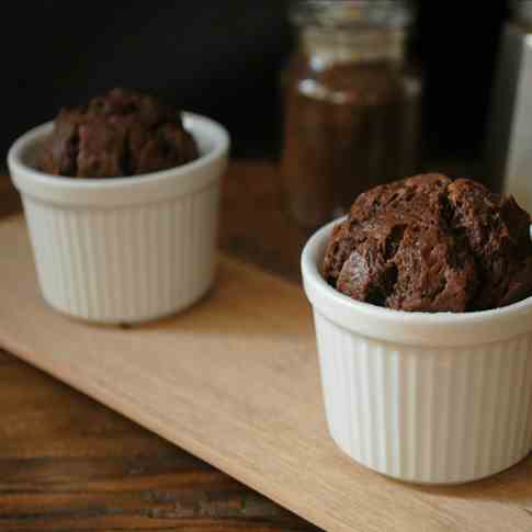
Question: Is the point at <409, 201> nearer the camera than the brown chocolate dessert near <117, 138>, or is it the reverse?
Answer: The point at <409, 201> is closest.

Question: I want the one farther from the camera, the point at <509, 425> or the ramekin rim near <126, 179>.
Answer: Looks like the ramekin rim near <126, 179>.

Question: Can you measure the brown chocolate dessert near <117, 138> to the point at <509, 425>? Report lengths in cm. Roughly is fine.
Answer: Best guess: 20 cm.

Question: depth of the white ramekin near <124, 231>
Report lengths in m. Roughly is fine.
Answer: Approximately 0.54 m.

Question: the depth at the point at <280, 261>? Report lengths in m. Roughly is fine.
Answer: The camera is 0.63 m from the point at <280, 261>.

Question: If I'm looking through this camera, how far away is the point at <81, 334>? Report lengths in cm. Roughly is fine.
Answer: That's 56 cm.

